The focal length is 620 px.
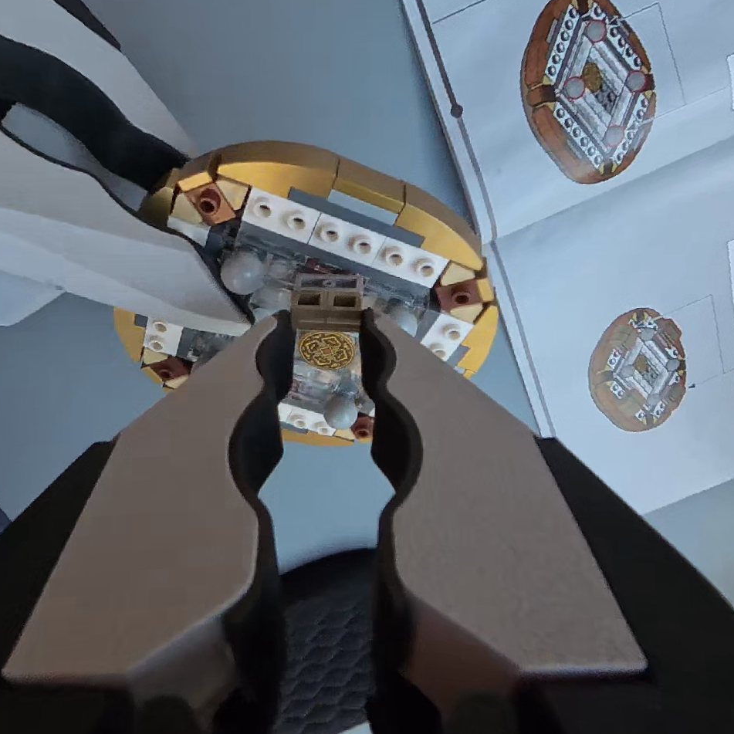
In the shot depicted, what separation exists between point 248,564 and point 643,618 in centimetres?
4.5

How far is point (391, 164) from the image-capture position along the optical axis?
26.6 cm

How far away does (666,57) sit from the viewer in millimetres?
252

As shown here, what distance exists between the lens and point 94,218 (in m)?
0.128

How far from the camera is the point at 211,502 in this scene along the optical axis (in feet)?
0.273

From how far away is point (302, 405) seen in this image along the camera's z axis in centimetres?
18.8

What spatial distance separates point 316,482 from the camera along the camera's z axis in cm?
33.1

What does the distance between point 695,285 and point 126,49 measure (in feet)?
0.899

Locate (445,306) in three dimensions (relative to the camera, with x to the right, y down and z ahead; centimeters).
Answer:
(1.9, -1.5, 15.7)

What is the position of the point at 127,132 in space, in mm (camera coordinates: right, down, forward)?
(-58, -56, 148)

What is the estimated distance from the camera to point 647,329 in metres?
0.319

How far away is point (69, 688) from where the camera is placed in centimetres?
6.1

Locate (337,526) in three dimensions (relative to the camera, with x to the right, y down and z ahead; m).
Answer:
(-0.018, 0.090, 0.347)

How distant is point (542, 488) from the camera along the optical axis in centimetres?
8.8
